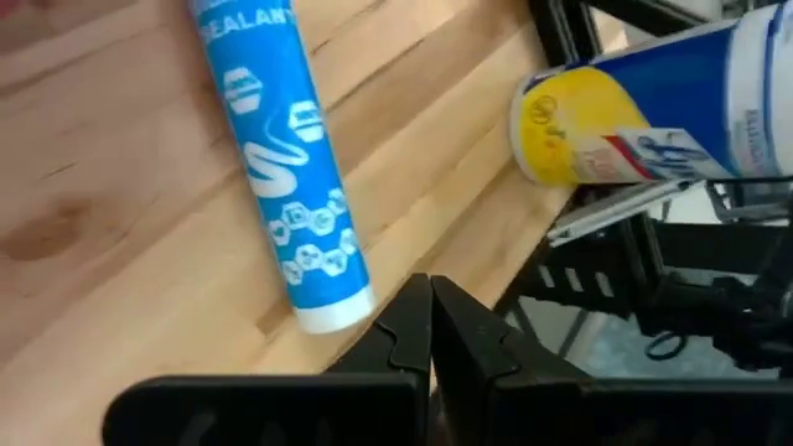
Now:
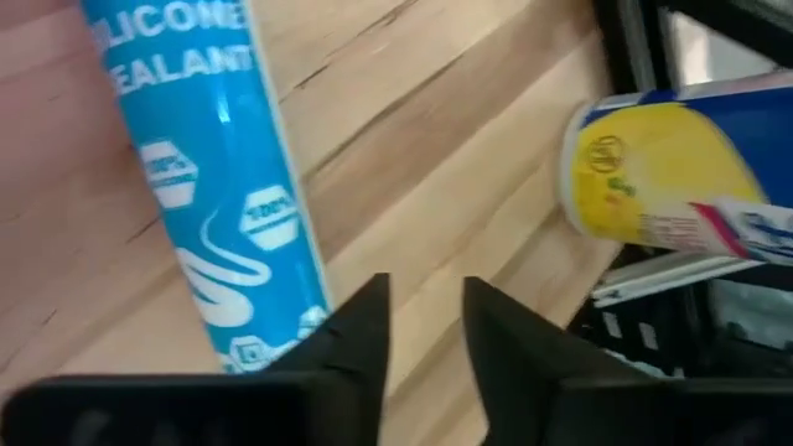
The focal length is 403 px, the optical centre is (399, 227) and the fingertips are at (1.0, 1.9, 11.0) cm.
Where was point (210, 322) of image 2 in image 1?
[263, 196]
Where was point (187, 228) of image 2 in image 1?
[253, 127]
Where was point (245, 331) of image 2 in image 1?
[290, 200]
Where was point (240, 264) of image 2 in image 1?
[290, 149]
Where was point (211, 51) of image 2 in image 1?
[271, 10]
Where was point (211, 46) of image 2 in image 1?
[271, 7]
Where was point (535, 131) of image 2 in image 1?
[489, 98]
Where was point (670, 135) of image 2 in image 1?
[586, 89]
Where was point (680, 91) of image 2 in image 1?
[594, 58]
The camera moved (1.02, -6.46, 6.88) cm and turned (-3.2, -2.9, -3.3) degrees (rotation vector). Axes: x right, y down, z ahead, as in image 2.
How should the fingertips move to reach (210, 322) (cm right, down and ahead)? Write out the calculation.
Same point in image 1: (263, 196)
Lens distortion: small
Without the rotation = (263, 196) rotated by (3.2, 2.9, 3.3) degrees = (287, 167)
Parallax in y = 167 − 322 = -155 px
Pixels from centre = 167 − 227 = -60 px
Depth = (focal length × move down − pixels from centre × move ahead) ÷ parallax = (403 × (-6.46) − (-60) × 6.88) ÷ (-155) = (-2603.38 − (-412.8)) ÷ (-155) = -2190.58 ÷ (-155) = 14.1 cm
Right of the camera = (x − centre x) × depth ÷ focal length = (210 − 399) × 14.1 ÷ 403 = -6.6 cm
Down from the camera = (y − centre y) × depth ÷ focal length = (322 − 227) × 14.1 ÷ 403 = 3.3 cm
Offset = (right, down, depth) − fingertips = (-6.6, 3.3, 14.1) − (1.0, 1.9, 11.0) = (-7.6, 1.4, 3.1) cm
Would closing now pinch that exact spot? no
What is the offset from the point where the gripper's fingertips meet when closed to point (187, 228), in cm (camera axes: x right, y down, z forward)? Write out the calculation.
Same point in image 1: (253, 127)
Lens distortion: small
Without the rotation = (253, 127) rotated by (3.2, 2.9, 3.3) degrees = (280, 97)
Parallax in y = 97 − 228 = -131 px
Pixels from centre = 97 − 227 = -130 px
Depth = (focal length × move down − pixels from centre × move ahead) ÷ parallax = (403 × (-6.46) − (-130) × 6.88) ÷ (-131) = (-2603.38 − (-894.4)) ÷ (-131) = -1708.98 ÷ (-131) = 13.0 cm
Right of the camera = (x − centre x) × depth ÷ focal length = (187 − 399) × 13.0 ÷ 403 = -6.8 cm
Down from the camera = (y − centre y) × depth ÷ focal length = (228 − 227) × 13.0 ÷ 403 = 0.0 cm
Offset = (right, down, depth) − fingertips = (-6.8, 0.0, 13.0) − (1.0, 1.9, 11.0) = (-7.8, -1.9, 2.0) cm
Would closing now pinch that exact spot? no
